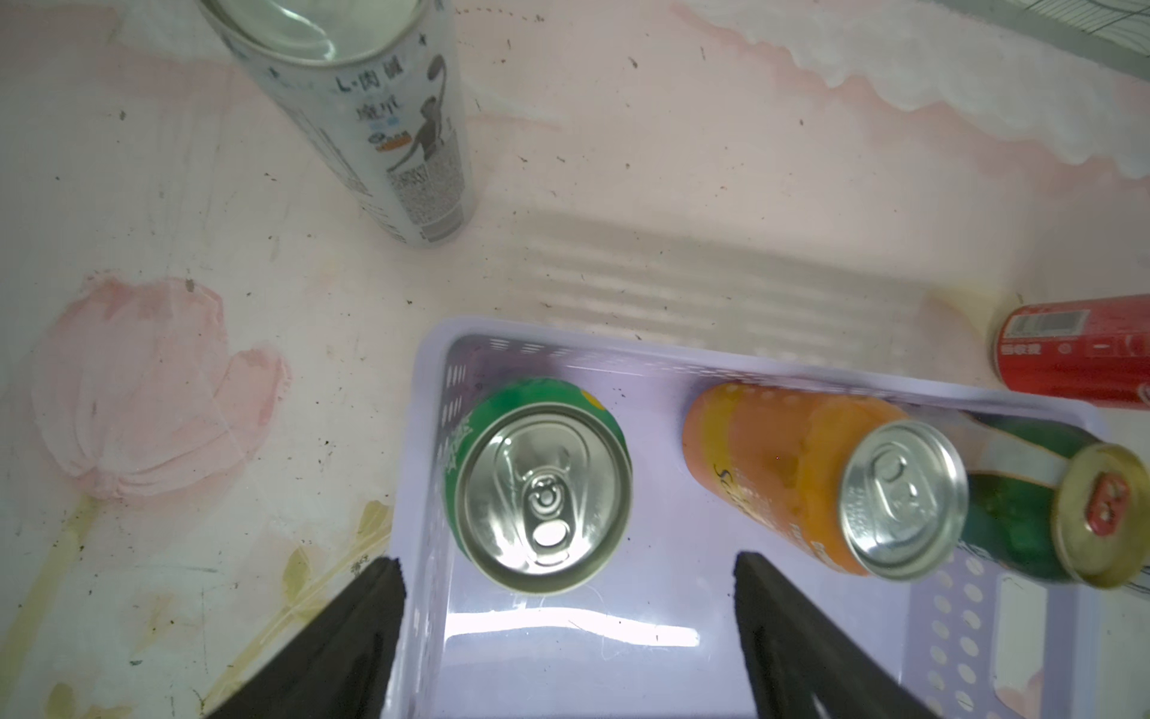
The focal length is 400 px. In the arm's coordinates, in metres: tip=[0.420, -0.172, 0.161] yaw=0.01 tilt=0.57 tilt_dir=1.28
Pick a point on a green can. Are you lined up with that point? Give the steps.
Green can: pixel (536, 470)
Going straight down, the gripper lands at: (550, 532)
Offset right in the picture ~ -0.004 m
Offset up in the picture ~ 0.018 m
Picture right, in the arm's axes = (cos(yaw), sin(yaw)) = (cos(0.01), sin(0.01)) = (1.000, 0.010)
Picture up, in the arm's axes = (-sin(yaw), cos(yaw)) = (-0.010, 1.000)
Move = offset right * picture right + offset up * picture up = -0.004 * (1.000, 0.010) + 0.018 * (-0.010, 1.000) = (-0.004, 0.018) m
New position = tip + move = (0.420, -0.172) + (-0.004, 0.018) = (0.416, -0.154) m
Length of the move = sqrt((-0.004)**2 + 0.018**2) = 0.018 m
Lined up (within 0.02 m)? 0.018 < 0.02, so yes
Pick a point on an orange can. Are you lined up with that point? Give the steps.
Orange can: pixel (768, 440)
Going straight down, the gripper lands at: (550, 532)
Offset right in the picture ~ 0.098 m
Offset up in the picture ~ 0.019 m
Picture right, in the arm's axes = (cos(yaw), sin(yaw)) = (cos(0.01), sin(0.01)) = (1.000, 0.010)
Picture up, in the arm's axes = (-sin(yaw), cos(yaw)) = (-0.010, 1.000)
Move = offset right * picture right + offset up * picture up = 0.098 * (1.000, 0.010) + 0.019 * (-0.010, 1.000) = (0.098, 0.020) m
New position = tip + move = (0.420, -0.172) + (0.098, 0.020) = (0.518, -0.152) m
Length of the move = sqrt(0.098**2 + 0.020**2) = 0.100 m
Lined up (within 0.02 m)? 0.100 >= 0.02, so no
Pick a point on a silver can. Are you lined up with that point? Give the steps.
Silver can: pixel (904, 495)
Going straight down, the gripper lands at: (550, 532)
Offset right in the picture ~ 0.129 m
Offset up in the picture ~ 0.004 m
Picture right, in the arm's axes = (cos(yaw), sin(yaw)) = (cos(0.01), sin(0.01)) = (1.000, 0.010)
Picture up, in the arm's axes = (-sin(yaw), cos(yaw)) = (-0.010, 1.000)
Move = offset right * picture right + offset up * picture up = 0.129 * (1.000, 0.010) + 0.004 * (-0.010, 1.000) = (0.129, 0.005) m
New position = tip + move = (0.420, -0.172) + (0.129, 0.005) = (0.549, -0.167) m
Length of the move = sqrt(0.129**2 + 0.005**2) = 0.129 m
Lined up (within 0.02 m)? 0.129 >= 0.02, so no
